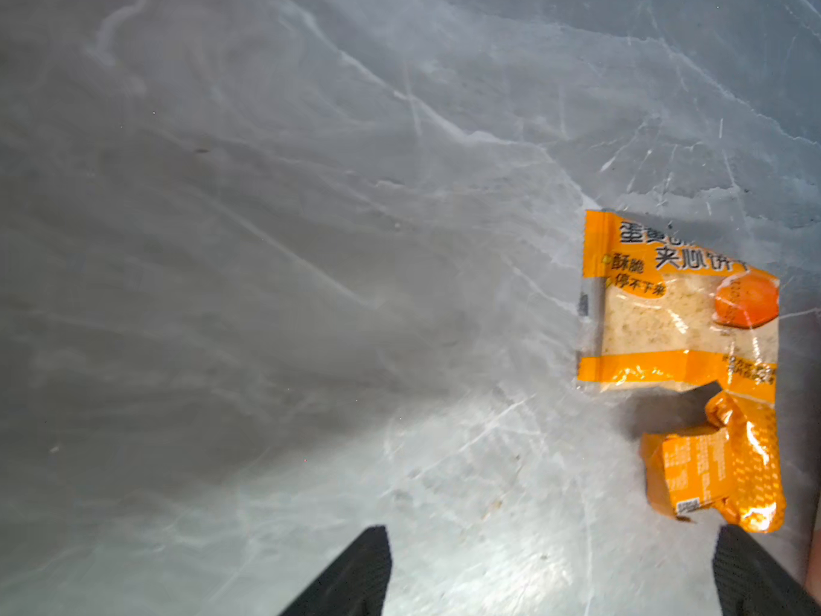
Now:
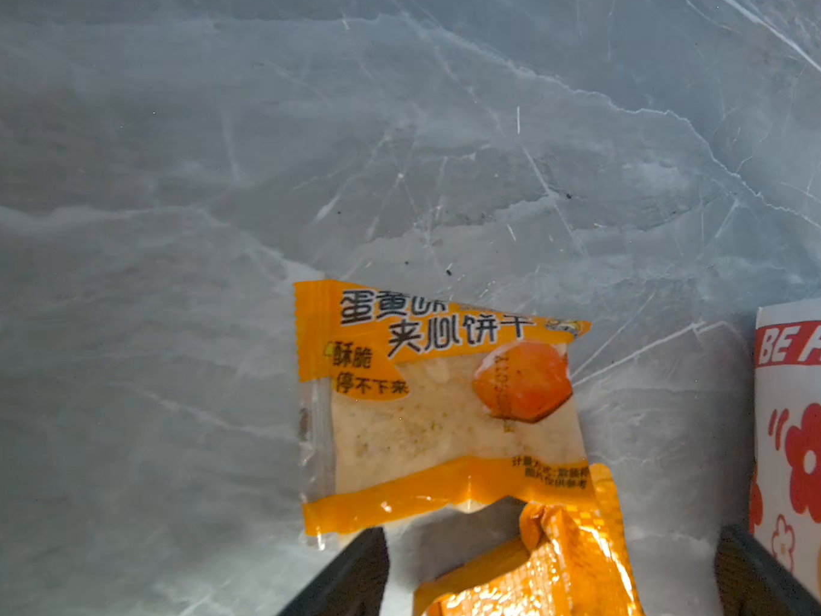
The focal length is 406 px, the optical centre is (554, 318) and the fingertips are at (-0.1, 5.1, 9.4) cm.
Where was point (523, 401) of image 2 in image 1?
[745, 313]
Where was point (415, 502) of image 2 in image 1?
[650, 373]
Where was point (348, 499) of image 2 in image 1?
[610, 360]
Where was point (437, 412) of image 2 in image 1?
[674, 315]
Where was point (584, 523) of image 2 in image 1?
[750, 419]
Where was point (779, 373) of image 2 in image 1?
out of view
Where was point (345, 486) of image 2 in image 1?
[610, 350]
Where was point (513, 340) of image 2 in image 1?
[743, 272]
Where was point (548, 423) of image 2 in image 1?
[758, 332]
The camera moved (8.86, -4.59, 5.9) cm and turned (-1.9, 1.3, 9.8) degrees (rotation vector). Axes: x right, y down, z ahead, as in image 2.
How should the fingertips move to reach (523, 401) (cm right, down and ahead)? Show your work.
Same point in image 1: (745, 313)
Lens distortion: small
Without the rotation = (745, 313) rotated by (1.9, -1.3, -9.8) degrees = (730, 268)
Shift in x = 730 - 523 = 207 px
Pixels from centre = 730 - 554 = 176 px
Depth = (focal length * move right - pixels from centre * move ahead) / shift = (406 * 8.86 - 176 * 5.9) / 207 = (3597.16 - 1038.4) / 207 = 2558.76 / 207 = 12.4 cm
Right of the camera = (x - centre x) * depth / focal length = (523 - 554) * 12.4 / 406 = -0.9 cm
Down from the camera = (y - centre y) * depth / focal length = (401 - 318) * 12.4 / 406 = 2.5 cm
From the fingertips = (right, down, depth) - fingertips = (-0.9, 2.5, 12.4) - (-0.1, 5.1, 9.4) = (-0.8, -2.6, 3.0) cm
Would the fingertips close on that exact spot? no
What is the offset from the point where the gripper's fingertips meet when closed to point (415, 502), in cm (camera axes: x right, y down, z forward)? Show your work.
Same point in image 1: (650, 373)
Lens distortion: small
Without the rotation = (650, 373) rotated by (1.9, -1.3, -9.8) degrees = (647, 343)
Shift in x = 647 - 415 = 232 px
Pixels from centre = 647 - 554 = 93 px
Depth = (focal length * move right - pixels from centre * move ahead) / shift = (406 * 8.86 - 93 * 5.9) / 232 = (3597.16 - 548.7) / 232 = 3048.46 / 232 = 13.1 cm
Right of the camera ≈ -4.5 cm
Down from the camera ≈ 5.5 cm
From the fingertips = (right, down, depth) - fingertips = (-4.5, 5.5, 13.1) - (-0.1, 5.1, 9.4) = (-4.4, 0.4, 3.7) cm
Would the fingertips close on that exact spot? no
